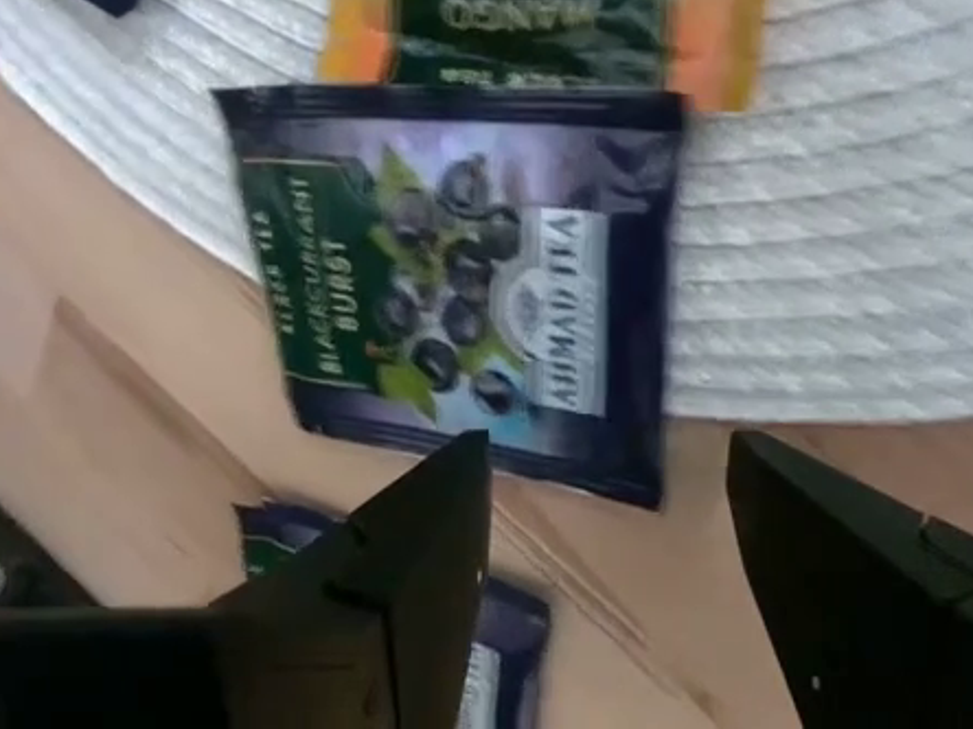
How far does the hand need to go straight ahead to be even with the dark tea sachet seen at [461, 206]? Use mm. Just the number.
21
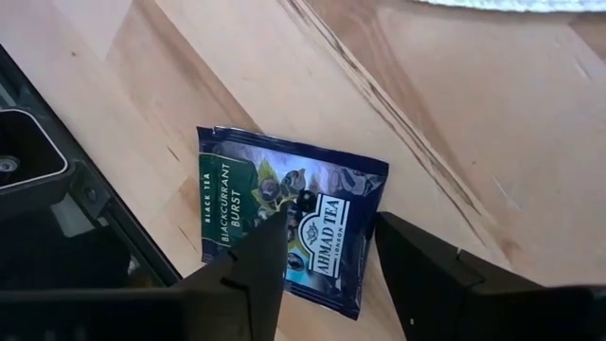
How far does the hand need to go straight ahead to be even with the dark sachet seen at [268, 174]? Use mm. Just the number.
5
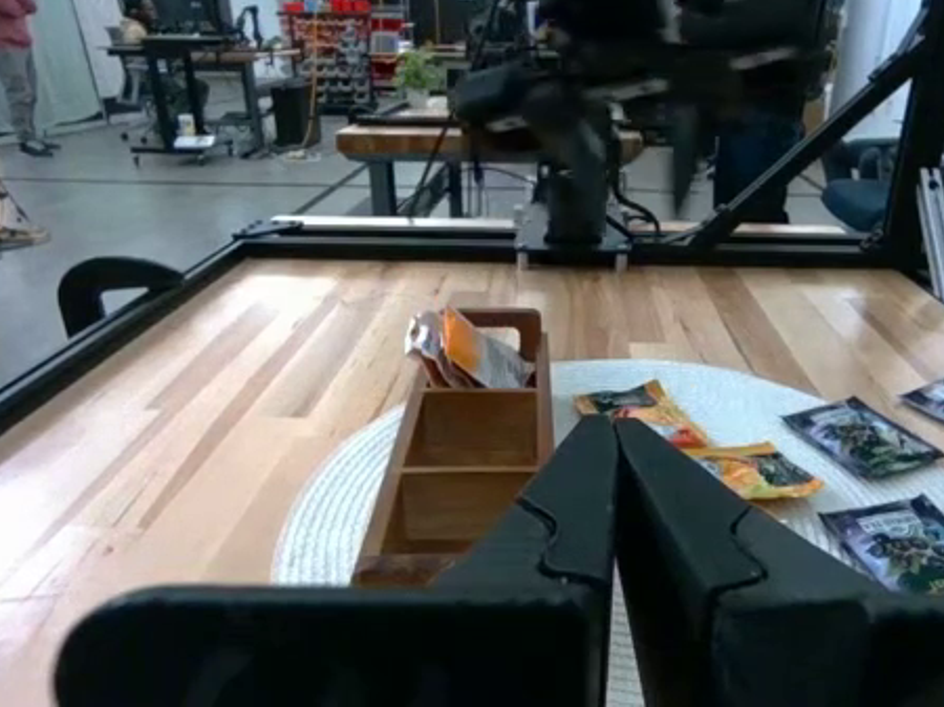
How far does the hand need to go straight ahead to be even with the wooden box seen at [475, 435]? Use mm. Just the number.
242
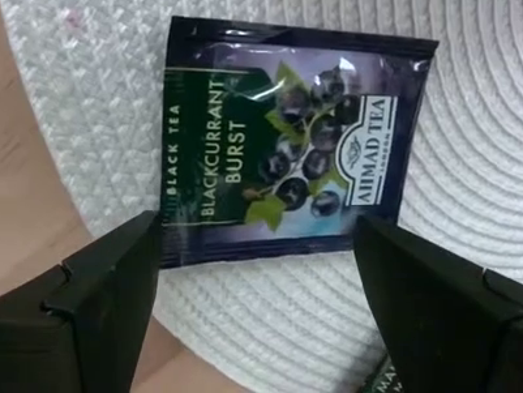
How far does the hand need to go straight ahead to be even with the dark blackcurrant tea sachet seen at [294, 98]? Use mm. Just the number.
11
